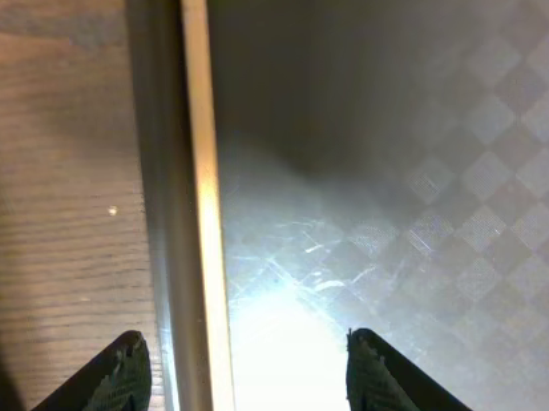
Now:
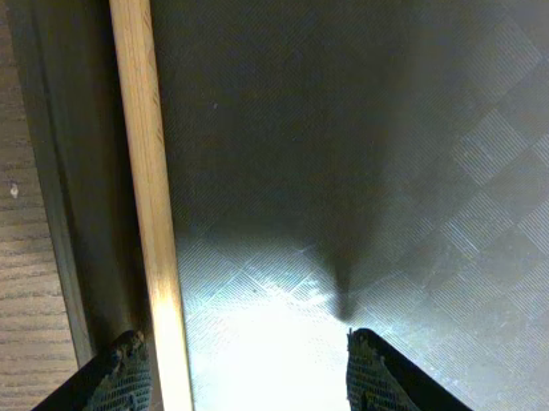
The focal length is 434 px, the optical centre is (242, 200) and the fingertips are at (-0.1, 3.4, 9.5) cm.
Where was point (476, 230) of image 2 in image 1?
[428, 235]
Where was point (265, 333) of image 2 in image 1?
[283, 313]
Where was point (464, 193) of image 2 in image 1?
[417, 209]
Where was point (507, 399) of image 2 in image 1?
[465, 367]
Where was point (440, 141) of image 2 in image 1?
[397, 173]
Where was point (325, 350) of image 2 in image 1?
[327, 326]
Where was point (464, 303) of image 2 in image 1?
[426, 290]
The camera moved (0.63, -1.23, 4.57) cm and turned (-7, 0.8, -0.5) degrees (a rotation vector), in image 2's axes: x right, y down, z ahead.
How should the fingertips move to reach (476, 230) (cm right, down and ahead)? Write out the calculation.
Same point in image 1: (428, 235)
Lens distortion: small
Without the rotation = (428, 235) rotated by (7, -0.8, 0.5) degrees = (420, 183)
Disparity in x = 420 − 476 = -56 px
Pixels from centre = 420 − 242 = 178 px
Depth = (focal length × move right − pixels from centre × move ahead) / disparity = (434 × 0.63 − 178 × 4.57) / (-56) = (273.42 − 813.46) / (-56) = -540.04 / (-56) = 9.6 cm
Right of the camera = (x − centre x) × depth / focal length = (476 − 242) × 9.6 / 434 = 5.2 cm
Down from the camera = (y − centre y) × depth / focal length = (230 − 200) × 9.6 / 434 = 0.7 cm
Offset = (right, down, depth) − fingertips = (5.2, 0.7, 9.6) − (-0.1, 3.4, 9.5) = (5.3, -2.7, 0.1) cm
Between the fingers? no
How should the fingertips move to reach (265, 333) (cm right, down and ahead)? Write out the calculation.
Same point in image 1: (283, 313)
Lens distortion: small
Without the rotation = (283, 313) rotated by (7, -0.8, 0.5) degrees = (275, 258)
Disparity in y = 258 − 333 = -75 px
Pixels from centre = 258 − 200 = 58 px
Depth = (focal length × move down − pixels from centre × move ahead) / disparity = (434 × (-1.23) − 58 × 4.57) / (-75) = (-533.82 − 265.06) / (-75) = -798.88 / (-75) = 10.7 cm
Right of the camera = (x − centre x) × depth / focal length = (265 − 242) × 10.7 / 434 = 0.6 cm
Down from the camera = (y − centre y) × depth / focal length = (333 − 200) × 10.7 / 434 = 3.3 cm
Offset = (right, down, depth) − fingertips = (0.6, 3.3, 10.7) − (-0.1, 3.4, 9.5) = (0.7, -0.1, 1.2) cm
Between the fingers? maybe
